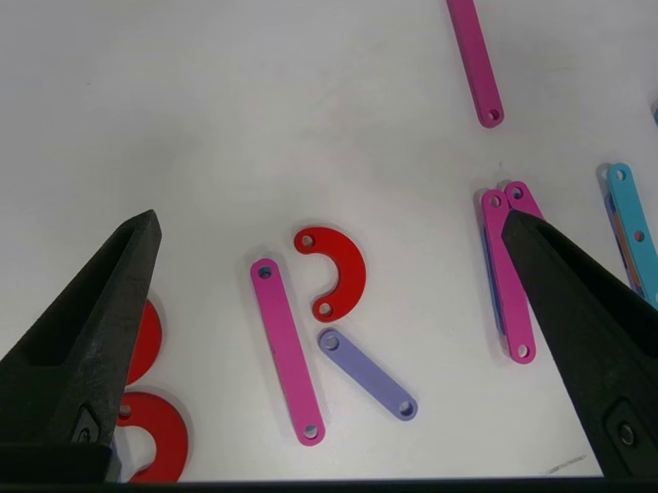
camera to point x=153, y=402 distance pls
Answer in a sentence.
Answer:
That's 11.3 inches.
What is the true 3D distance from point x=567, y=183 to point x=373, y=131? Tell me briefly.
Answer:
Best guess: 6.4 inches.
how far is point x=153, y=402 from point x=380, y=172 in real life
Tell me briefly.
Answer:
About 9.0 inches, straight-line.
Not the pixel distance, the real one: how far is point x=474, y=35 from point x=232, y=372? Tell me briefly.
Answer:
Straight line: 12.5 inches.
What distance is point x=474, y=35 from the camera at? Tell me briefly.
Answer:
Roughly 14.0 inches from the viewpoint.
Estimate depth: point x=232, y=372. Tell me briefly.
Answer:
Maybe 11.9 inches.
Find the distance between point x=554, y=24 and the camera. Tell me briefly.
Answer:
About 14.9 inches from the camera.
